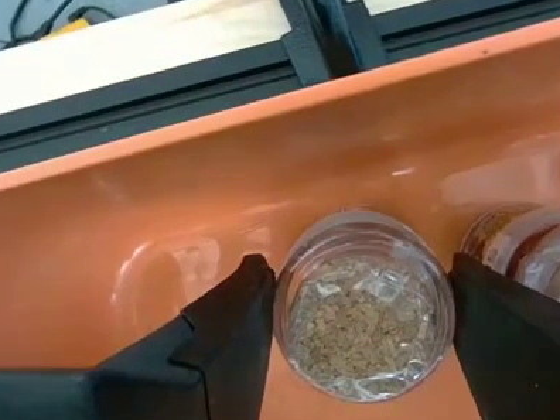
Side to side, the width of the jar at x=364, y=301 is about 36 millimetres.
